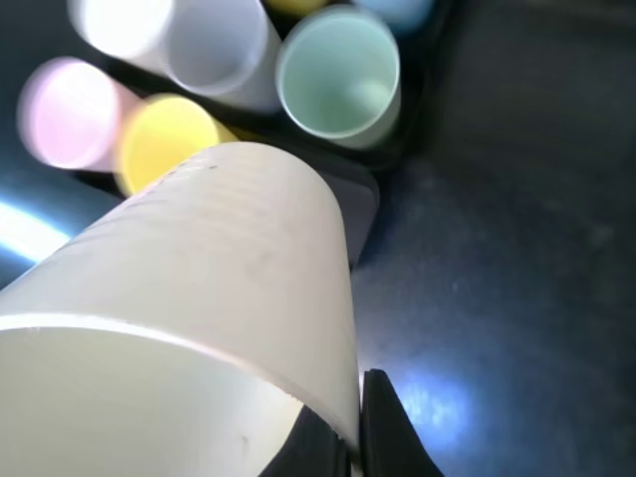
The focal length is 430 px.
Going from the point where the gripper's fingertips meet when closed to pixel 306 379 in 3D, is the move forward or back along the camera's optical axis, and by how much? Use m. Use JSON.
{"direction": "back", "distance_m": 0.027}

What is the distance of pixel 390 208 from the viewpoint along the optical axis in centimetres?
36.0

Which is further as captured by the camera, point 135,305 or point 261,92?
point 261,92

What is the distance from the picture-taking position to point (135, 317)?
0.07 meters

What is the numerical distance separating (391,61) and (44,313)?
0.27 m

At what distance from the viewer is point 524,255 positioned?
0.32 meters

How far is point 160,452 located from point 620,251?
328mm

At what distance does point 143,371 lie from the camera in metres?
0.13

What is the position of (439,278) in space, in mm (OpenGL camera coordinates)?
(99, -33, -344)

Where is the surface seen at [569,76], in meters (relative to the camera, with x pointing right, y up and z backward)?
(0.194, 0.126, -0.317)

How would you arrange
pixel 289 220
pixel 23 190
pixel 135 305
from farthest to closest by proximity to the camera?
pixel 23 190 > pixel 289 220 > pixel 135 305

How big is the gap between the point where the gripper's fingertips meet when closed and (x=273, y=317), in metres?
0.03

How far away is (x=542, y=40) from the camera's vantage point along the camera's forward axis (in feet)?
1.06

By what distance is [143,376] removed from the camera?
0.13 m

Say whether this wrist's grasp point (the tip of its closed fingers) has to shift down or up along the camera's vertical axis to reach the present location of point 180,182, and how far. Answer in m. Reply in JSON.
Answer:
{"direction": "up", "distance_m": 0.044}

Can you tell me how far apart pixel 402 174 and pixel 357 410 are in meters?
0.30

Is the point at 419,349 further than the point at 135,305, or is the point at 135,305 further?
the point at 419,349

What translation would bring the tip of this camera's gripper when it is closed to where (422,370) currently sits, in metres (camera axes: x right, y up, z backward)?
(0.075, -0.078, -0.249)

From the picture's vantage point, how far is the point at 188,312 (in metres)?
0.07

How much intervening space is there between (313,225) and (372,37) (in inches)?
8.89

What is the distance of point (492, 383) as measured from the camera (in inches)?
12.91

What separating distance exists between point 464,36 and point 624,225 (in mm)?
195

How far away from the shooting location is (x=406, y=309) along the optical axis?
0.35 meters

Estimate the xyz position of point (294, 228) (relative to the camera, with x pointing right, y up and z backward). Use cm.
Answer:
(-0.5, 0.2, -10.5)

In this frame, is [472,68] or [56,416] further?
[472,68]

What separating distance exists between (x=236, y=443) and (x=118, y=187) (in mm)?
378

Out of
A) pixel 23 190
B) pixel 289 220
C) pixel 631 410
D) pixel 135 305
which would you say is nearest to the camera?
pixel 135 305
